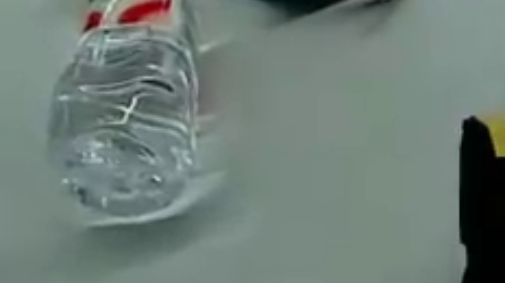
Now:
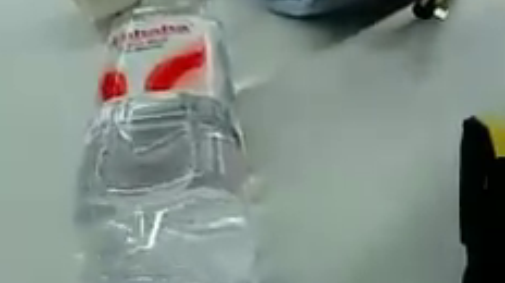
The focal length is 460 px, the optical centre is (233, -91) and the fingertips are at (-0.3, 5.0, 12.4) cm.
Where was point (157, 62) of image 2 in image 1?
[129, 4]
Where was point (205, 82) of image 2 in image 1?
[167, 21]
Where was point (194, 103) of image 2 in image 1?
[157, 36]
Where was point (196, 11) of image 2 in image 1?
out of view
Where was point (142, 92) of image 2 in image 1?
[114, 25]
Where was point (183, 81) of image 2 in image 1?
[149, 19]
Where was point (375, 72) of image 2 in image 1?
[325, 42]
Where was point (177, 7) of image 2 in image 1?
out of view
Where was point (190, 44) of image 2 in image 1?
out of view
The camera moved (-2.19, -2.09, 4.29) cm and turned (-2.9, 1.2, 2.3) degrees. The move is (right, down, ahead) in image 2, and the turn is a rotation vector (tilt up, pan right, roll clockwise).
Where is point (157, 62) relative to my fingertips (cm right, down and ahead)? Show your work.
Match in image 1: (129, 4)
Lens distortion: small
With the camera's turn undone = (129, 4) rotated by (2.9, -1.2, -2.3) degrees = (123, -15)
Parallax in y = -15 - 62 = -77 px
Pixels from centre = -15 - (-91) = 76 px
Depth = (focal length × move down - pixels from centre × move ahead) / parallax = (460 × (-2.09) - 76 × 4.29) / (-77) = (-961.4 - 326.04) / (-77) = -1287.44 / (-77) = 16.7 cm
Right of the camera ≈ -2.9 cm
Down from the camera ≈ 5.8 cm
From the fingertips = (right, down, depth) - fingertips = (-2.9, 5.8, 16.7) - (-0.3, 5.0, 12.4) = (-2.6, 0.8, 4.3) cm
Would closing now pinch that exact spot? no
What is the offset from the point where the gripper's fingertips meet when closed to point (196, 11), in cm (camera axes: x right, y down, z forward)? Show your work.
Match in image 1: out of view, so can't triangulate
Depth ≈ 20.1 cm
Right of the camera = (x - centre x) × depth / focal length = (196 - 233) × 20.1 / 460 = -1.6 cm
Down from the camera = (y - centre y) × depth / focal length = (11 - (-91)) × 20.1 / 460 = 4.5 cm
From the fingertips = (right, down, depth) - fingertips = (-1.6, 4.5, 20.1) - (-0.3, 5.0, 12.4) = (-1.3, -0.5, 7.7) cm
Would closing now pinch that exact spot? no
